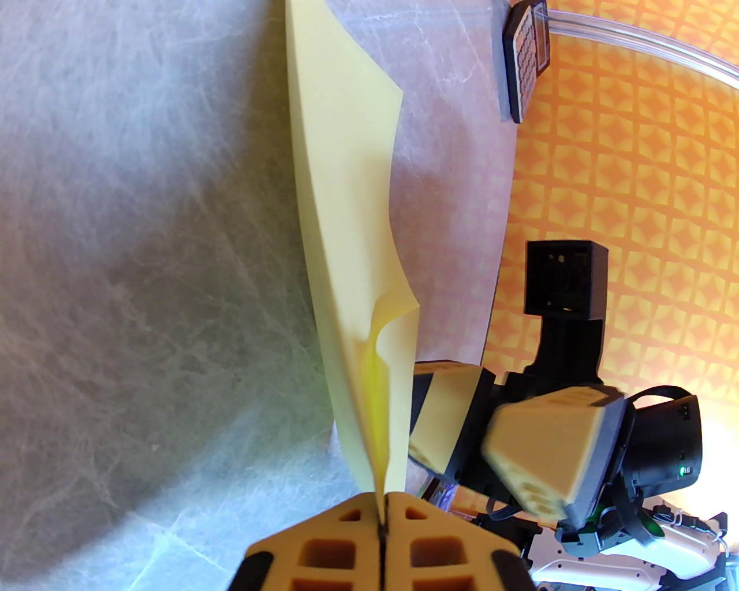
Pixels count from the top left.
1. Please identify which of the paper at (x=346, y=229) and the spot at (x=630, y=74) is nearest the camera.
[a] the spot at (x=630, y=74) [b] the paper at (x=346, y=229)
b
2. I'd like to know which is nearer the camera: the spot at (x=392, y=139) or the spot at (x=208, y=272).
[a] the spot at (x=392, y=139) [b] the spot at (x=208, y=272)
b
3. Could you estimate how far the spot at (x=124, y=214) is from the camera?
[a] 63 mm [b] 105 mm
a
